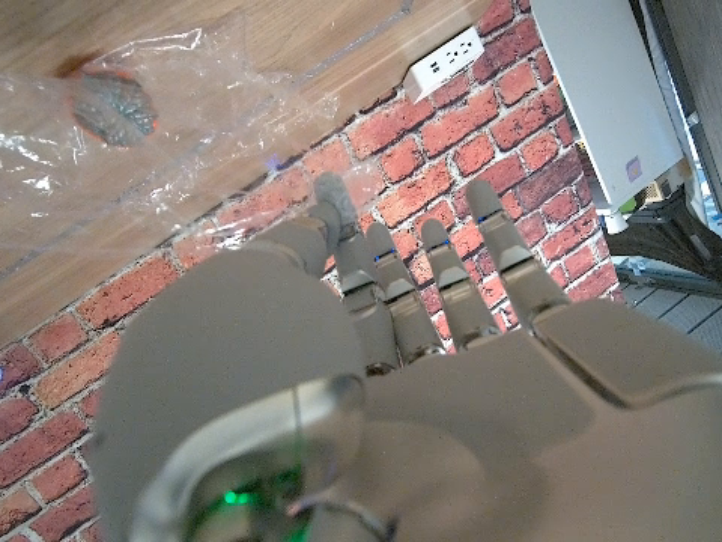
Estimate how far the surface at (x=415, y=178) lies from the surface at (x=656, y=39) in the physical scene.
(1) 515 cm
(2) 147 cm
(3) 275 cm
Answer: 2
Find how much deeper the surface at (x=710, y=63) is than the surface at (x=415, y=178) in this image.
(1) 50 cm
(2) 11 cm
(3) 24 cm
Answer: 1
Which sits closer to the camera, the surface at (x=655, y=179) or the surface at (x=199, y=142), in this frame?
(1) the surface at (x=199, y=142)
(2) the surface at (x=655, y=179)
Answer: 1
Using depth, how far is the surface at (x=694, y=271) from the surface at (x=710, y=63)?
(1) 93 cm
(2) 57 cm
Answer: 1
